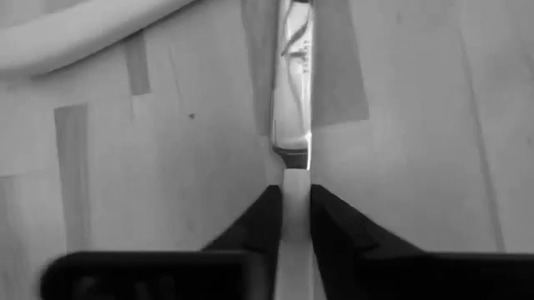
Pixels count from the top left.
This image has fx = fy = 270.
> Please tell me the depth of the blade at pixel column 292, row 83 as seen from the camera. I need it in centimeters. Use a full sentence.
The depth of the blade at pixel column 292, row 83 is 8cm.
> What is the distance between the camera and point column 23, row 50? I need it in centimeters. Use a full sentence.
The distance from the camera to point column 23, row 50 is 8cm.
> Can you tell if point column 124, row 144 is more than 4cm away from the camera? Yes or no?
yes
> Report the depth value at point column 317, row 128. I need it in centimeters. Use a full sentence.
As far as I can tell, point column 317, row 128 is 8cm from the camera.
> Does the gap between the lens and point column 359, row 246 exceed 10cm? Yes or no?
no
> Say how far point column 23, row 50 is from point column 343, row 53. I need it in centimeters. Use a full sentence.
The vector from point column 23, row 50 to point column 343, row 53 has a length of 10cm.
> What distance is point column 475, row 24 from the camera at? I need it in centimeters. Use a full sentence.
Point column 475, row 24 is at a depth of 9cm.
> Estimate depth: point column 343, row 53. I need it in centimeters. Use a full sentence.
The distance from the camera to point column 343, row 53 is 9cm.
